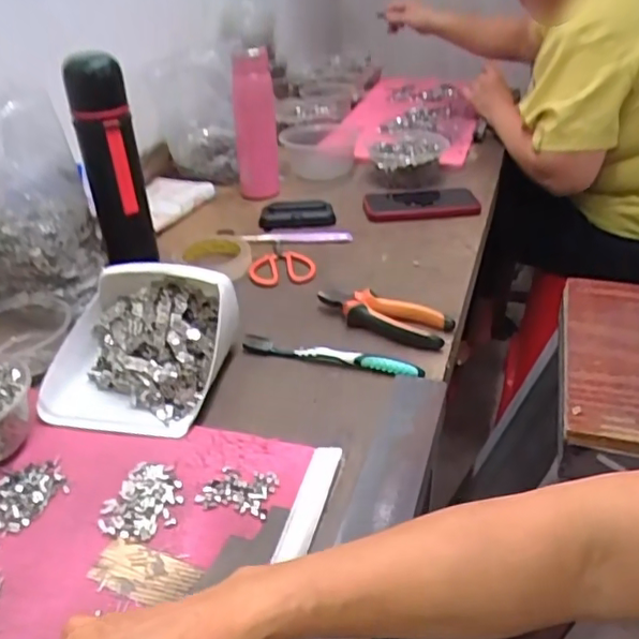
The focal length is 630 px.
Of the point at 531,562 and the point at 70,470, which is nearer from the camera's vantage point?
the point at 531,562

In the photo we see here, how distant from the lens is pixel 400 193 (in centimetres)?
100.8

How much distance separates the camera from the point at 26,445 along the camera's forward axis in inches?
21.02

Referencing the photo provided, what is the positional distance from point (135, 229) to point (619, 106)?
0.794 metres

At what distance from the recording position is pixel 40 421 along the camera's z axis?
55.5 centimetres

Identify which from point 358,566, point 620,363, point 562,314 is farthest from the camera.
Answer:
point 562,314

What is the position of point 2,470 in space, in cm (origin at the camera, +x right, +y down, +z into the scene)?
(-25.7, 12.2, 50.7)

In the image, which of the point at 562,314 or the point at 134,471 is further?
the point at 562,314

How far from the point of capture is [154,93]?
103.6 cm

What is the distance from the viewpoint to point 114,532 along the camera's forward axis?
45.9 cm

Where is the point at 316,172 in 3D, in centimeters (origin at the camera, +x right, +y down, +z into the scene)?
(-0.5, -25.1, 106.5)

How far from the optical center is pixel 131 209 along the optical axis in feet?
2.471

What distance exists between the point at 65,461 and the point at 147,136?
767mm

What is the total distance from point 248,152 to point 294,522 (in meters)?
0.671

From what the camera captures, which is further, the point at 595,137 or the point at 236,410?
the point at 595,137

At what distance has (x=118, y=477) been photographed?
1.638 ft

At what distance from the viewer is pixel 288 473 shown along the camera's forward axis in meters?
0.499

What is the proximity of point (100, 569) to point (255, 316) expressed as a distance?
0.293 m

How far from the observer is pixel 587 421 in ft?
1.970

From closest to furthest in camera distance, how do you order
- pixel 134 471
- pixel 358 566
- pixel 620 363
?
pixel 358 566 → pixel 134 471 → pixel 620 363

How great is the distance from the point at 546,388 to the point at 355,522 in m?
0.535

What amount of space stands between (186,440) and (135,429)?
4.9 centimetres

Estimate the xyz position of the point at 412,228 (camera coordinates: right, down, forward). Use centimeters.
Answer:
(12.9, -12.6, 86.9)
